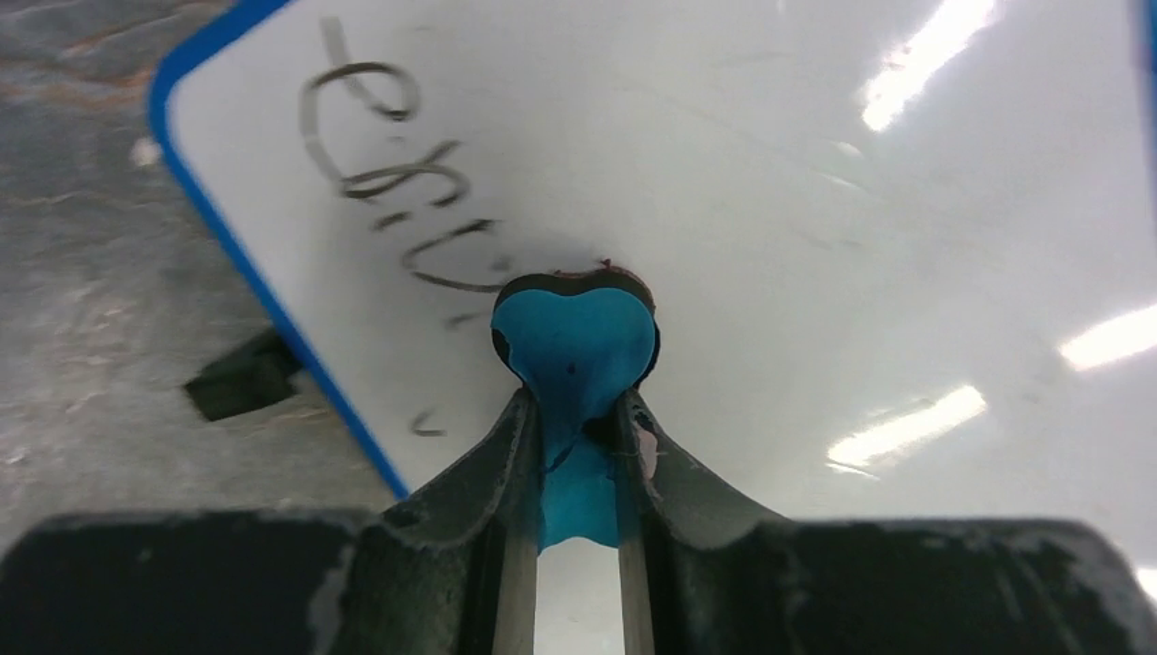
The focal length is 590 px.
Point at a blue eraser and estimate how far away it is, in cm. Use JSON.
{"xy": [573, 341], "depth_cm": 13.2}
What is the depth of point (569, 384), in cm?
13.4
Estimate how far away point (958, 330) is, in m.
0.159
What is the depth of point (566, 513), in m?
0.145
